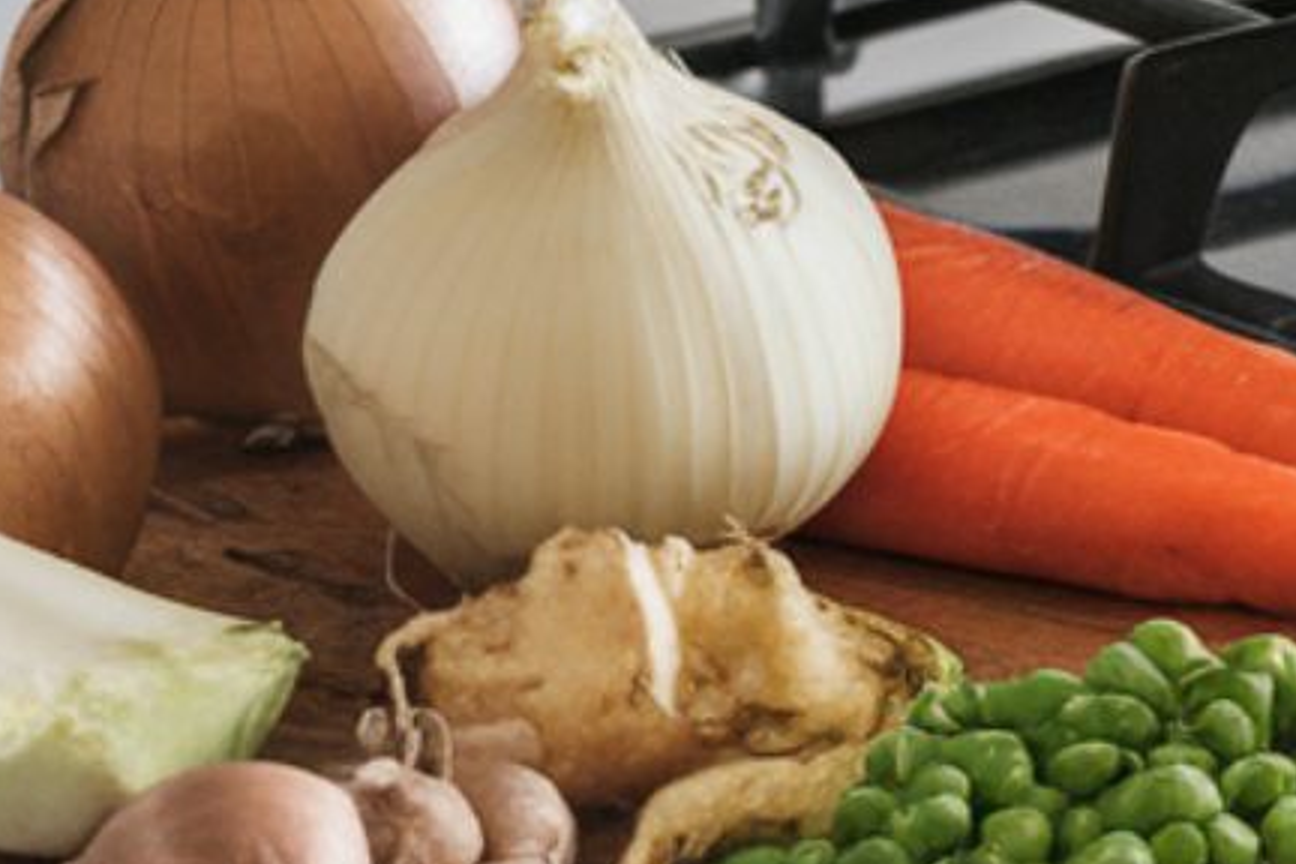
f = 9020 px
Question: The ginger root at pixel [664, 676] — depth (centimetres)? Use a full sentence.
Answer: In this image, the depth of the ginger root at pixel [664, 676] is roughly 111.5 centimetres.

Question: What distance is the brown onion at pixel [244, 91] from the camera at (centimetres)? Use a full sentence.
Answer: The depth of the brown onion at pixel [244, 91] is 123.9 centimetres.

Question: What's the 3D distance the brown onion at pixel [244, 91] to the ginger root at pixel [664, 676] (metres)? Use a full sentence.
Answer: Between the brown onion at pixel [244, 91] and the ginger root at pixel [664, 676], the distance is 0.158 metres.

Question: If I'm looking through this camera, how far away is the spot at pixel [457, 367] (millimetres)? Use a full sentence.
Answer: Relative to the camera, the spot at pixel [457, 367] sits at a depth of 1156 millimetres.

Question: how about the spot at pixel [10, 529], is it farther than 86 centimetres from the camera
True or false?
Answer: true

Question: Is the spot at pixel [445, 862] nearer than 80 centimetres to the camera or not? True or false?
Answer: false

